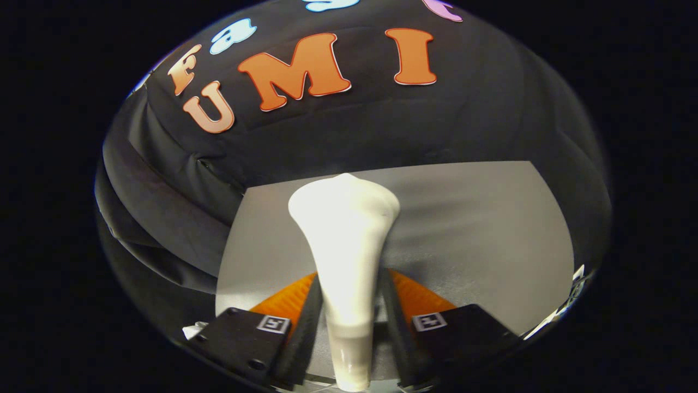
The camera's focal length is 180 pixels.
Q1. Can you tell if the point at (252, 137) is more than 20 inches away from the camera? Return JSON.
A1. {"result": true}

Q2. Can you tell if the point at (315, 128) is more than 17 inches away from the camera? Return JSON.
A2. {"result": true}

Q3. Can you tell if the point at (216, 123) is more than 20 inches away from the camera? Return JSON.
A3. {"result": true}

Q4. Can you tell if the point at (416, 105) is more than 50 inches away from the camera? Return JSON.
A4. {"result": false}

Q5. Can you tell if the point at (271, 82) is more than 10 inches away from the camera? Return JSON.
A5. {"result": true}

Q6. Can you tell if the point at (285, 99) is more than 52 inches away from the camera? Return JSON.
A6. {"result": false}

